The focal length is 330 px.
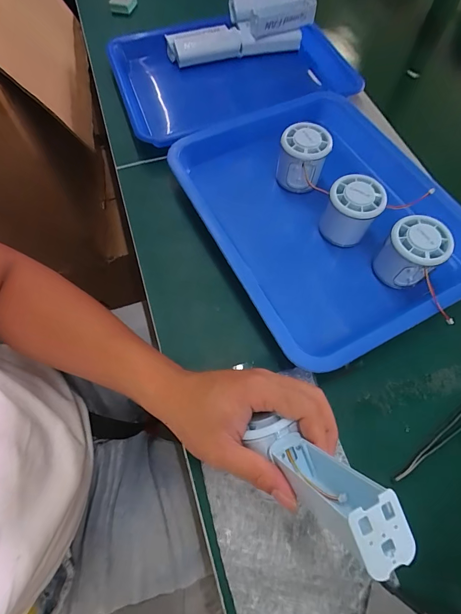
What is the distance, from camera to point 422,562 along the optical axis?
25.2cm

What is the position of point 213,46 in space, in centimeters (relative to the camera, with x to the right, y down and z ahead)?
(-2.6, -41.1, 52.3)

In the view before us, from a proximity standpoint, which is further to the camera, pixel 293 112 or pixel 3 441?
pixel 293 112

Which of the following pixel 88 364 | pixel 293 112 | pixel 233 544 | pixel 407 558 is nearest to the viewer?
pixel 407 558

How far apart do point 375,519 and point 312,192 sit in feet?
1.142

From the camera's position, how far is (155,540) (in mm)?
389

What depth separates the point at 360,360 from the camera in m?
0.319

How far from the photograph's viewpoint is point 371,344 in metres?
0.307

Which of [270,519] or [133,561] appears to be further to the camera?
[133,561]

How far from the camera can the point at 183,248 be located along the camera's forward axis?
0.381 m

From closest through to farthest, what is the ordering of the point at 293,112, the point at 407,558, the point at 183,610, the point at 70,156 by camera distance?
1. the point at 407,558
2. the point at 293,112
3. the point at 70,156
4. the point at 183,610

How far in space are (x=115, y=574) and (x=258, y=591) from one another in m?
0.211

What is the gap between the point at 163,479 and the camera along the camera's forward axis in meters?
0.435

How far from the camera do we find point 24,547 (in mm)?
251

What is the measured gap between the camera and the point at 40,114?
434 millimetres

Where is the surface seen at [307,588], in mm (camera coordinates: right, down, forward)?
(58, 212, 249)

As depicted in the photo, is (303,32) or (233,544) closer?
(233,544)

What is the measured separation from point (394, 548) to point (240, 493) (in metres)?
0.156

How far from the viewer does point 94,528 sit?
378mm

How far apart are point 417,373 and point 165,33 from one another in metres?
0.616

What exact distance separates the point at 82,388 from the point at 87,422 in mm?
62

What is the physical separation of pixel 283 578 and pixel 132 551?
215 mm

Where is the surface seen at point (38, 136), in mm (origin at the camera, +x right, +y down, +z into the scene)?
(-263, -234, 455)
